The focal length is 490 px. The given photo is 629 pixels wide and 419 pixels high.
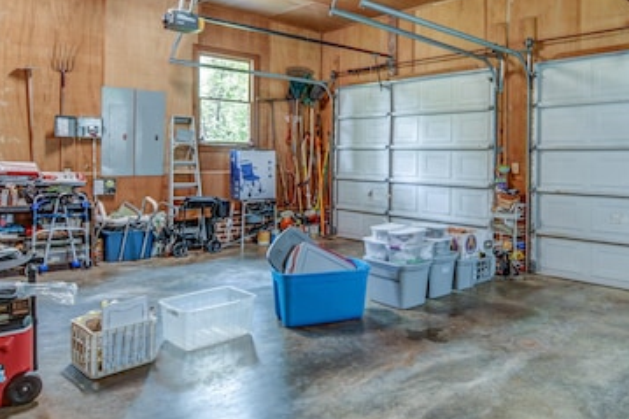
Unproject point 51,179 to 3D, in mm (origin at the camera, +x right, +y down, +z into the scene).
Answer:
(-3149, -401, 6460)

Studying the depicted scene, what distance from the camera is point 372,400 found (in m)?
3.03

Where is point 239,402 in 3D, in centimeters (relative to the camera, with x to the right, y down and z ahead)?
(-42, 112, 308)

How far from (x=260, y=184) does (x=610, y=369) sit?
6026 mm

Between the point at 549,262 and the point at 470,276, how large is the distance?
1.35m

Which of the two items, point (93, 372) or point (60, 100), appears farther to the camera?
point (60, 100)

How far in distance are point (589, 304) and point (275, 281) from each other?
3188mm

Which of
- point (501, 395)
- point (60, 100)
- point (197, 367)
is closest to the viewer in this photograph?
point (501, 395)

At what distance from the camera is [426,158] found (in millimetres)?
7535

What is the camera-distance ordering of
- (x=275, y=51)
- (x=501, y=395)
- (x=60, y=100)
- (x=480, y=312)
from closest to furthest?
(x=501, y=395) < (x=480, y=312) < (x=60, y=100) < (x=275, y=51)

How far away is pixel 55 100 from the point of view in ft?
22.7

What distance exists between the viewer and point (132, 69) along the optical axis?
294 inches

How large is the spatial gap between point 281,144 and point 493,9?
4520 millimetres

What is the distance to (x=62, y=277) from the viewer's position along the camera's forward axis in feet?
20.4

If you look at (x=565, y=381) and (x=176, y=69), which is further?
(x=176, y=69)

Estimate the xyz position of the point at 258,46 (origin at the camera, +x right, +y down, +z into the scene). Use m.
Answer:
(-0.96, -2.92, 8.69)

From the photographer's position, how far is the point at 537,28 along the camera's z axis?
19.3ft

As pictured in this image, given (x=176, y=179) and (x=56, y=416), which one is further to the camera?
(x=176, y=179)

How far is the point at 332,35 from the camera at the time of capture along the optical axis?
30.3 feet

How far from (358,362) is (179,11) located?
179 inches

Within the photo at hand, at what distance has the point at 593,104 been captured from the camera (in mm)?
5429

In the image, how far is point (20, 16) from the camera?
258 inches

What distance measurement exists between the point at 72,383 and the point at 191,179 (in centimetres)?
499
